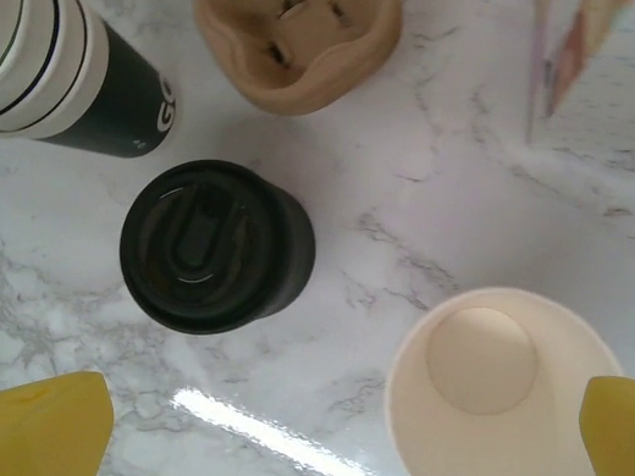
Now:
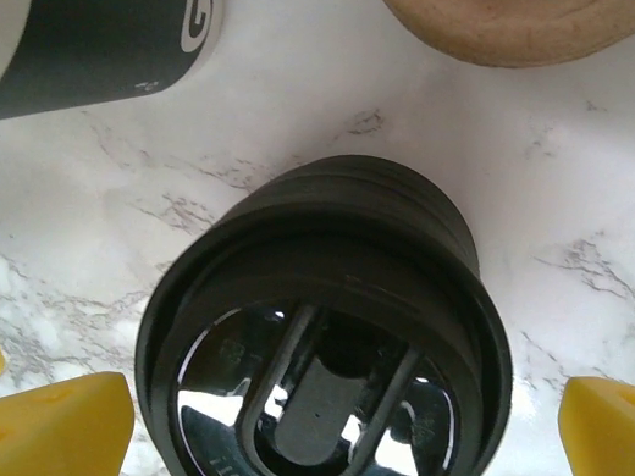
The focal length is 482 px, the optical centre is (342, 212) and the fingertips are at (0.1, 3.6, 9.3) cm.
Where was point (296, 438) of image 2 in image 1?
[188, 249]
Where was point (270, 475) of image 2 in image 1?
[176, 269]
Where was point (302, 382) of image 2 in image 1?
[191, 221]
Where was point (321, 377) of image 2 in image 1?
[198, 218]
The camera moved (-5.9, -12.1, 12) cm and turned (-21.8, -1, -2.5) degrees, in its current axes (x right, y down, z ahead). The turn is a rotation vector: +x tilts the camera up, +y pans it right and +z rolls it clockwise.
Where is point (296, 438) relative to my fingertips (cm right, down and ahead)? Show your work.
Same point in image 1: (188, 249)
Lens distortion: small
Without the rotation = (188, 249) rotated by (21.8, 1, 2.5) degrees = (193, 54)
Disparity in y = 54 - 438 = -384 px
Pixels from centre = 54 - 212 = -158 px
Depth = (focal length * move down - pixels from centre * move ahead) / disparity = (482 * (-12.1) - (-158) * 12) / (-384) = (-5832.2 - (-1896)) / (-384) = -3936.2 / (-384) = 10.3 cm
Right of the camera = (x - centre x) * depth / focal length = (296 - 342) * 10.3 / 482 = -1.0 cm
Down from the camera = (y - centre y) * depth / focal length = (438 - 212) * 10.3 / 482 = 4.8 cm
From the fingertips = (right, down, depth) - fingertips = (-1.0, 4.8, 10.3) - (0.1, 3.6, 9.3) = (-1.1, 1.2, 1.0) cm
Between the fingers? maybe
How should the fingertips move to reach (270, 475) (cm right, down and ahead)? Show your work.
Same point in image 1: (176, 269)
Lens distortion: small
Without the rotation = (176, 269) rotated by (21.8, 1, 2.5) degrees = (182, 75)
Disparity in y = 75 - 475 = -400 px
Pixels from centre = 75 - 212 = -137 px
Depth = (focal length * move down - pixels from centre * move ahead) / disparity = (482 * (-12.1) - (-137) * 12) / (-400) = (-5832.2 - (-1644)) / (-400) = -4188.2 / (-400) = 10.5 cm
Right of the camera = (x - centre x) * depth / focal length = (270 - 342) * 10.5 / 482 = -1.6 cm
Down from the camera = (y - centre y) * depth / focal length = (475 - 212) * 10.5 / 482 = 5.7 cm
From the fingertips = (right, down, depth) - fingertips = (-1.6, 5.7, 10.5) - (0.1, 3.6, 9.3) = (-1.7, 2.1, 1.2) cm
Between the fingers? no
